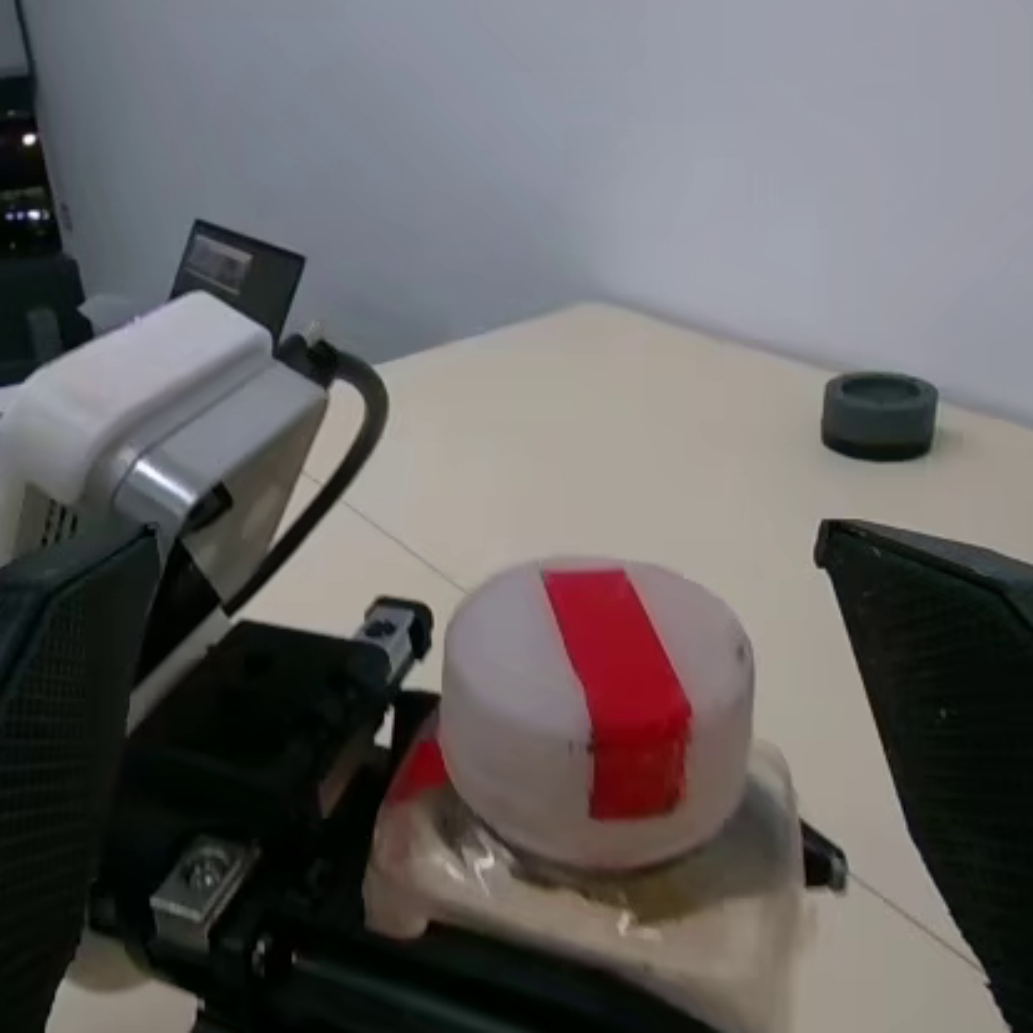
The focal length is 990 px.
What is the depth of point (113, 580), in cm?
8.7
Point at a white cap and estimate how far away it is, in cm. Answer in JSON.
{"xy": [595, 732], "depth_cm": 9.5}
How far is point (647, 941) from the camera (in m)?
0.104
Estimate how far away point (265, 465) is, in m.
0.135
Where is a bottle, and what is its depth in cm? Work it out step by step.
Position in the image: (590, 809)
Endpoints: (573, 957), (693, 581)
Apparent size = √((693 − 573)² + (957 − 581)²) = 395 px
Real size ≈ 4.3 cm
Distance from the camera = focal length × real size ÷ apparent size = 990 × 4.3 ÷ 395 = 10.8 cm
